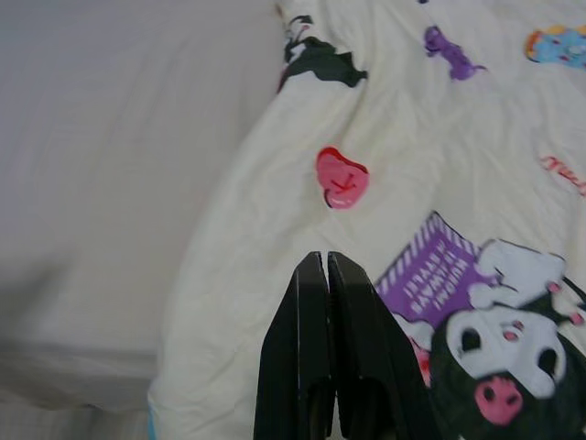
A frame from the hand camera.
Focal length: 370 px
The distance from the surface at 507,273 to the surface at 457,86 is 27.6 cm.
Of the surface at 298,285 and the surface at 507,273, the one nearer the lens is the surface at 298,285.
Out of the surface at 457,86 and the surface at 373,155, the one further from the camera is the surface at 457,86.
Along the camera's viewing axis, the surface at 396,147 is 42.7 cm out.
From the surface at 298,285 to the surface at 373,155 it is 35.6 cm.
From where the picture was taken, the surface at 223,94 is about 54.2 cm away.
